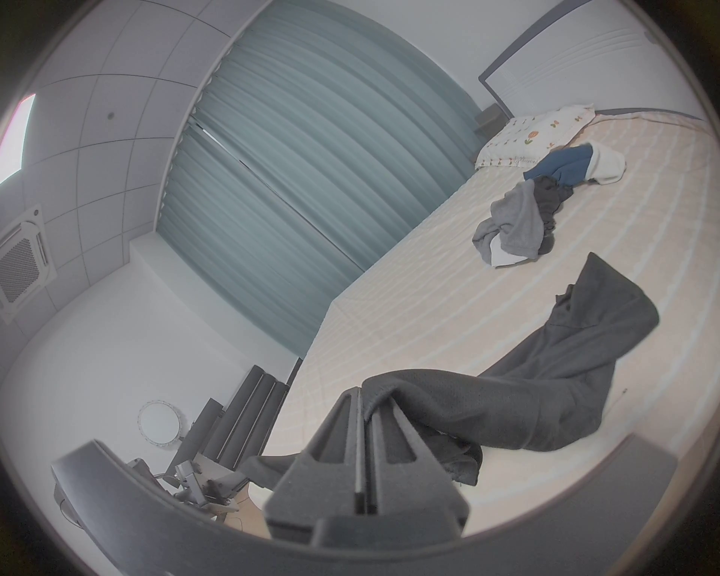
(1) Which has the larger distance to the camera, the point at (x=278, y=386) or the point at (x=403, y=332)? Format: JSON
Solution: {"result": "point at (x=278, y=386)"}
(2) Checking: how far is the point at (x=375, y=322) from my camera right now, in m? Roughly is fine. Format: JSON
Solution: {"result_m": 0.8}
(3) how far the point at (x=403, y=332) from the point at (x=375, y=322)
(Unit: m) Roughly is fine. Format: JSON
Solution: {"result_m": 0.2}
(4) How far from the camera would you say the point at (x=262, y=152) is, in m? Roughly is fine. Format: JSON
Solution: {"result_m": 1.4}
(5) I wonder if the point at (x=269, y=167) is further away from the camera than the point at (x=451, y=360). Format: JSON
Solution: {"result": true}
